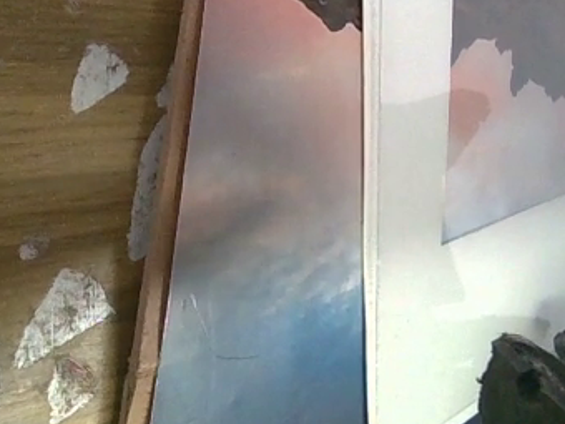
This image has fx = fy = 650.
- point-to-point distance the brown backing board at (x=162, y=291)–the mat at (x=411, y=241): 63 mm
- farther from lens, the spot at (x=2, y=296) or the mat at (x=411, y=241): the mat at (x=411, y=241)
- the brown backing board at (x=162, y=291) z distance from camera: 110 mm
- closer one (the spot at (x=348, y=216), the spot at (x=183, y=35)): the spot at (x=183, y=35)
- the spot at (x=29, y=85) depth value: 91 mm
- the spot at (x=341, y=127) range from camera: 127 mm
